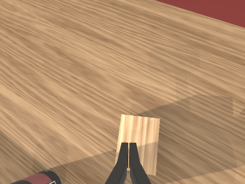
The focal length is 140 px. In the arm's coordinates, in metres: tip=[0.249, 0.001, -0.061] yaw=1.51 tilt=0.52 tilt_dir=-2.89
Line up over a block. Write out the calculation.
Block: at (143, 138)
Spot straight below the gripper: (132, 146)
Gap right in the picture ≈ 0.012 m
Gap up in the picture ≈ 0.008 m
Picture right, in the arm's axes = (cos(yaw), sin(yaw)) = (cos(1.51), sin(1.51)) = (0.061, 0.998)
Picture up, in the arm's axes = (-sin(yaw), cos(yaw)) = (-0.998, 0.061)
Move = gap right × picture right + gap up × picture up = 0.012 × (0.061, 0.998) + 0.008 × (-0.998, 0.061) = (-0.007, 0.012) m
Goal = tip + move = (0.249, 0.001) + (-0.007, 0.012) = (0.242, 0.013) m
Length of the move = √((-0.007)² + 0.012²) = 0.014 m
Lined up already (within 0.02 m)? 0.014 < 0.02, so yes
